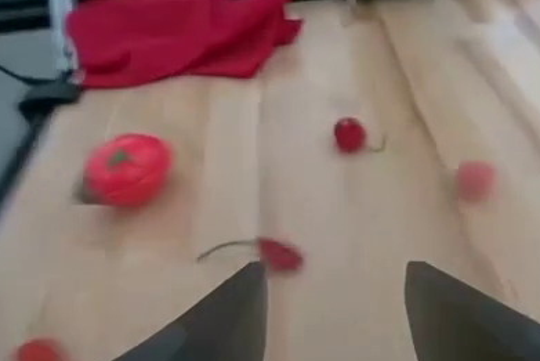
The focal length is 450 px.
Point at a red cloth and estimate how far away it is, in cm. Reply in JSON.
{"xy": [181, 22], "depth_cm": 45.2}
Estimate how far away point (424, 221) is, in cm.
29.8
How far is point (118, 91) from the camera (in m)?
0.441
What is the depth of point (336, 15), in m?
0.513
